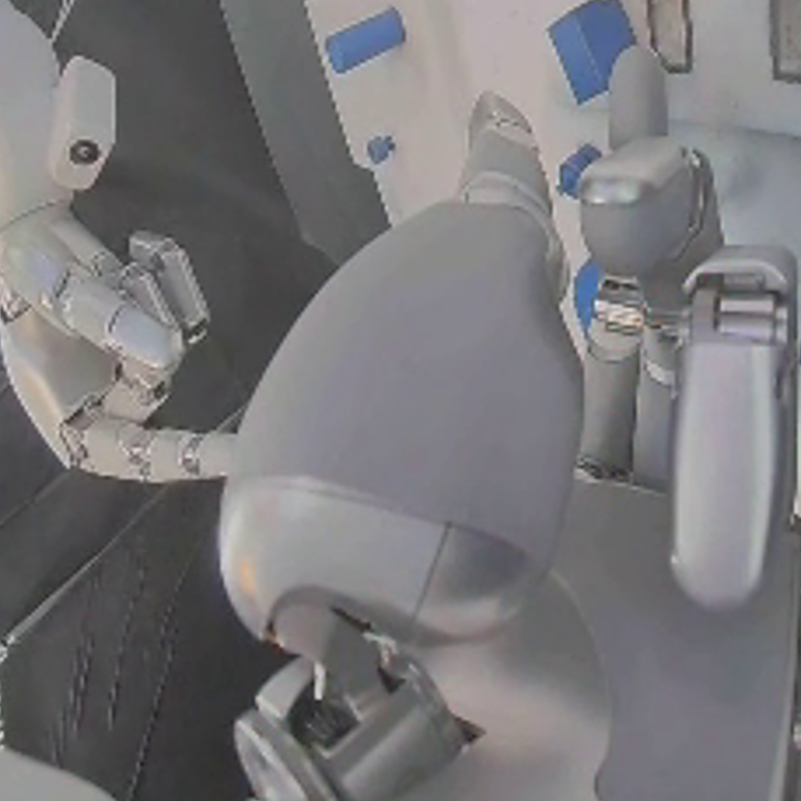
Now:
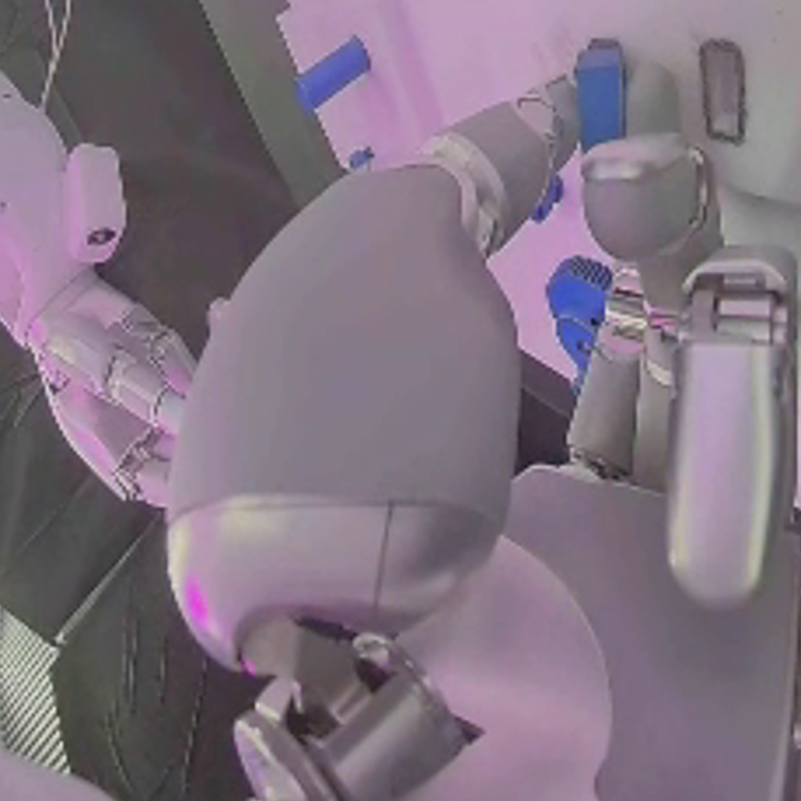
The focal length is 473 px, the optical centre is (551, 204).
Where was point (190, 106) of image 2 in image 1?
[196, 116]
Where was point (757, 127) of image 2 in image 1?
out of view
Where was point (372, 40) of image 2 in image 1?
[409, 9]
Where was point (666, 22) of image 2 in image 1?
out of view
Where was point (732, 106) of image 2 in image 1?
out of view
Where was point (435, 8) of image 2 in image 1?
out of view
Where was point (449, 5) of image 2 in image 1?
out of view
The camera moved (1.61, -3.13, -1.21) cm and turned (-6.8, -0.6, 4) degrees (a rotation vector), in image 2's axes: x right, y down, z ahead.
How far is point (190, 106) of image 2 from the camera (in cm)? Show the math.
Same point in image 1: (196, 116)
Lens distortion: too large to triangulate
Depth ≈ 93.6 cm
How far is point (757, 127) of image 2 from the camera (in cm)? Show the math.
Same point in image 1: out of view, so can't triangulate
Depth ≈ 11.8 cm
